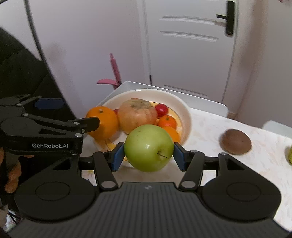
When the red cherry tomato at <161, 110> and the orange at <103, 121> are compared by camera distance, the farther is the red cherry tomato.
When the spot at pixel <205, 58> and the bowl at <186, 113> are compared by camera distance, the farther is the spot at pixel <205, 58>.
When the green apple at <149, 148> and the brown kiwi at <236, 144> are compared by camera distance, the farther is the brown kiwi.
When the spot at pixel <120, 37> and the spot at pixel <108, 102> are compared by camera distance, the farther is the spot at pixel <120, 37>.
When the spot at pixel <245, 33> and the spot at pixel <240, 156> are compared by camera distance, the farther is the spot at pixel <245, 33>.
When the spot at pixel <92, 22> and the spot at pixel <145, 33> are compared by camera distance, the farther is the spot at pixel <145, 33>.
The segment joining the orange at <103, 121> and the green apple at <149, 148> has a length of 124 millimetres.
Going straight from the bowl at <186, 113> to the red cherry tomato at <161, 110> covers 49 millimetres.
